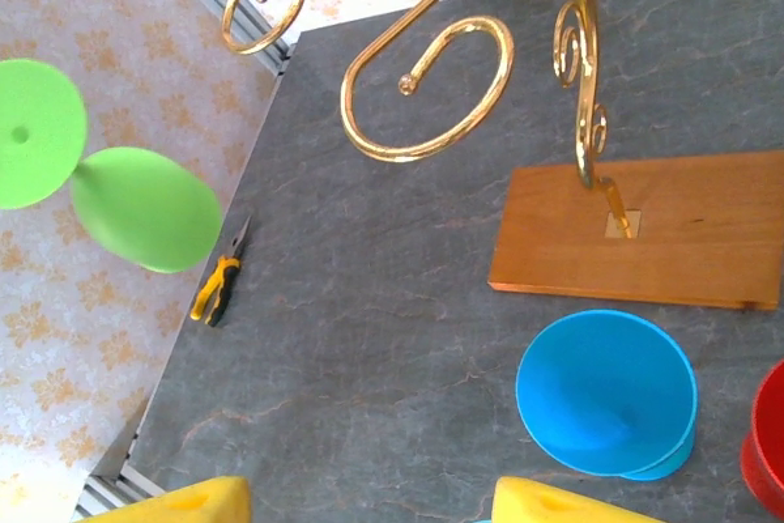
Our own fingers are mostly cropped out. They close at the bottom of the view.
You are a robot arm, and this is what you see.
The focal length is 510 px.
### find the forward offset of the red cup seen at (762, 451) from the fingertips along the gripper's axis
98 mm more.

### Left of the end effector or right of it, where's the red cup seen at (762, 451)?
Right, I think.

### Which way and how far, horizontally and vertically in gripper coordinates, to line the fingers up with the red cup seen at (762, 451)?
You'd move 166 mm to the right and 76 mm down.

